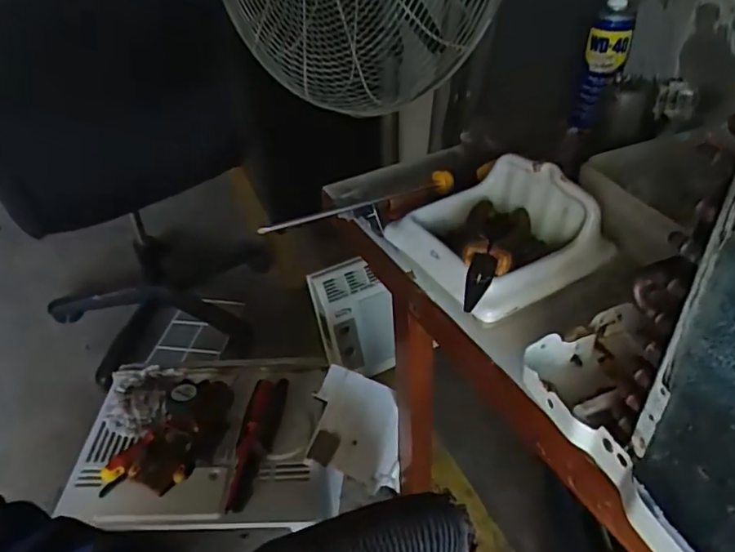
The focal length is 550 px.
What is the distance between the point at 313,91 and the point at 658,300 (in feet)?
2.948

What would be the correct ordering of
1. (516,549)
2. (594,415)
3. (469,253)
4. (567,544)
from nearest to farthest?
(594,415)
(469,253)
(567,544)
(516,549)

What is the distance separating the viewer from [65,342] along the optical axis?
1.517m

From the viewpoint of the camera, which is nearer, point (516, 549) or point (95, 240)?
point (516, 549)

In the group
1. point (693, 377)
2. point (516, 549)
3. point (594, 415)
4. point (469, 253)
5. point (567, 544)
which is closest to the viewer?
point (693, 377)

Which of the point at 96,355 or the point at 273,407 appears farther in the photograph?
the point at 96,355

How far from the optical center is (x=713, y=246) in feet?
0.709

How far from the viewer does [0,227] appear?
1960mm

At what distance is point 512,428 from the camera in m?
0.928

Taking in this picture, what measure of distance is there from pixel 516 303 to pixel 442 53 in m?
0.498

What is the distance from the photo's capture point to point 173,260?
1.679 metres

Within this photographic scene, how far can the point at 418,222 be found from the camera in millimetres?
498

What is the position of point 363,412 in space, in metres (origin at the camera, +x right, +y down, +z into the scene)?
(-0.007, 0.221, 0.889)

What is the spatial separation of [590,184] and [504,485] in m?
0.677

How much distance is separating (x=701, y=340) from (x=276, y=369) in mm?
886

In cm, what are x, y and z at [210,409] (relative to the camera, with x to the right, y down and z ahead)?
(-27.3, 23.2, 95.6)

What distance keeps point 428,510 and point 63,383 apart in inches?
46.48

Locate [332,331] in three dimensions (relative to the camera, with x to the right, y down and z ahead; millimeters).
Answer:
(-81, 131, 1290)

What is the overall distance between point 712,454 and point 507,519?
2.868ft

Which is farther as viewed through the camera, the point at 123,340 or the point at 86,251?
the point at 86,251

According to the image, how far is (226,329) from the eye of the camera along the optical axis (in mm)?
1532

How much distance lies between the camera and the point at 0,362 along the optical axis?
146.7 centimetres

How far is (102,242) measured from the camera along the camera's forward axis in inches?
67.21
